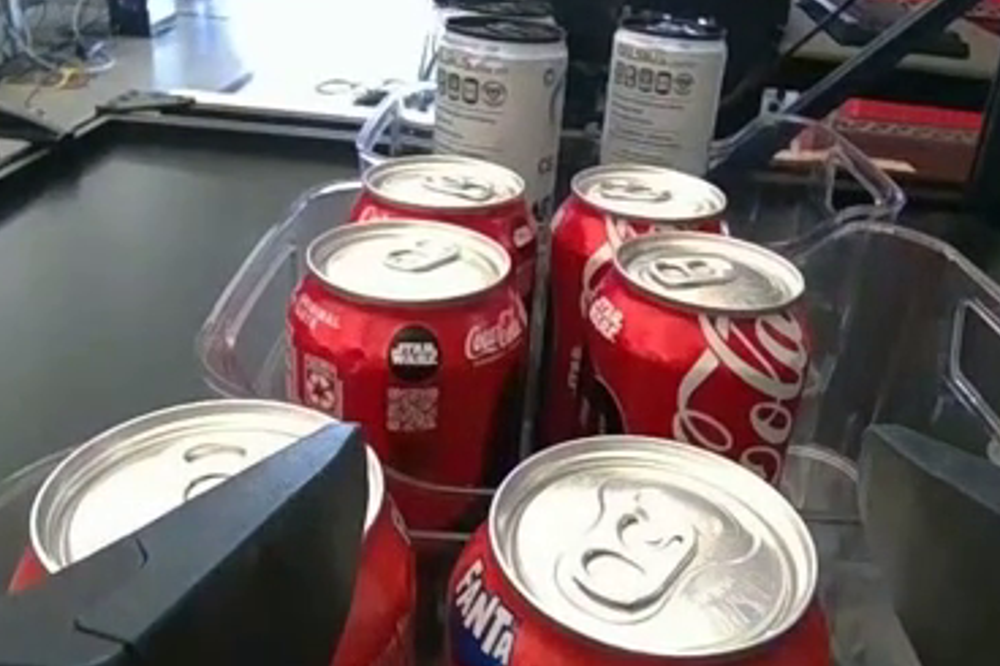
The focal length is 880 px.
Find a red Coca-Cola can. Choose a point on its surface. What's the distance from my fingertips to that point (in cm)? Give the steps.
Where the fingertips would meet: pixel (635, 458), depth ≈ 11.0 cm
Red Coca-Cola can: pixel (639, 640), depth ≈ 12.5 cm
Forward = object depth − fingertip depth = 12.5 − 11.0 = 1.5 cm
Right of the fingertips ≈ 0.2 cm
Down from the fingertips ≈ 2.9 cm
Total distance = √(forward² + right² + down²) = √(1.5² + 0.2² + 2.9²) = 3.3 cm
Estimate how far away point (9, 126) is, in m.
0.659
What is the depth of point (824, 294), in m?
0.395
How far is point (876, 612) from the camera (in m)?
0.305
